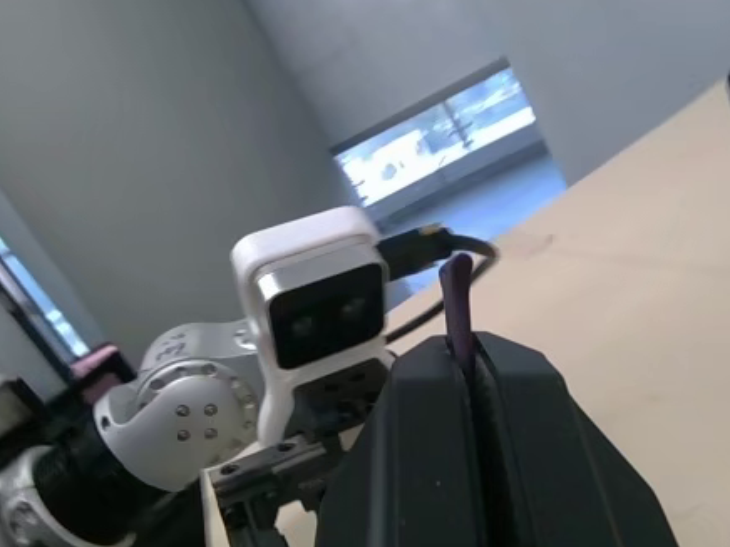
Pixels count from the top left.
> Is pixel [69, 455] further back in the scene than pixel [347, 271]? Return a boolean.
true
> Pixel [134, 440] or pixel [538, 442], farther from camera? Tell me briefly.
Of pixel [134, 440] and pixel [538, 442], the one farther from the camera is pixel [134, 440].
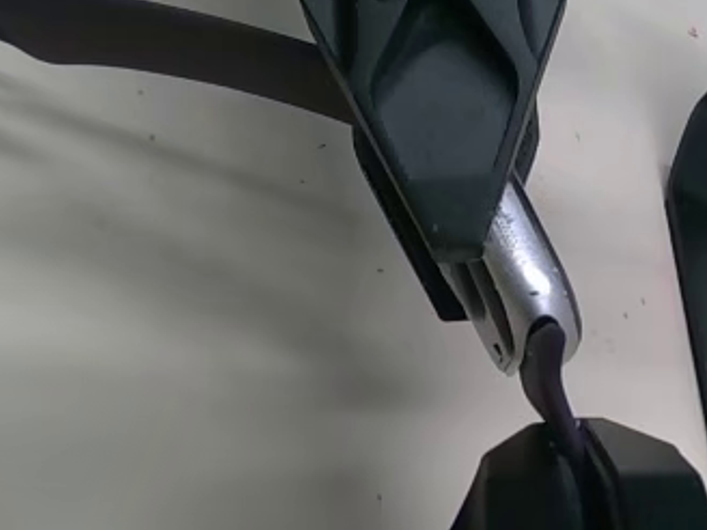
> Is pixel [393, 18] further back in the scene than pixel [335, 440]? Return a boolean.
false
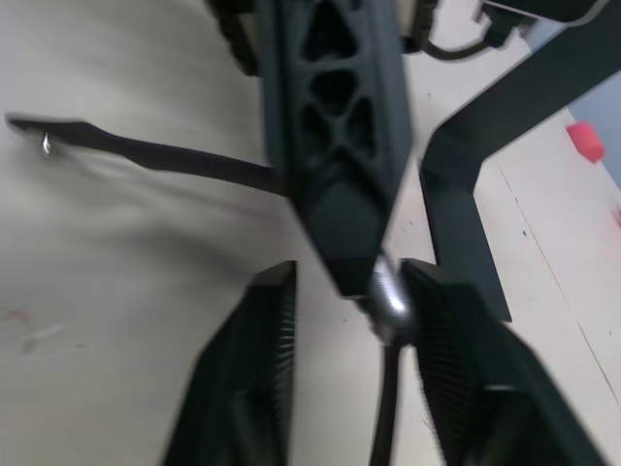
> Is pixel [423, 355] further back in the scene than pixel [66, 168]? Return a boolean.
false
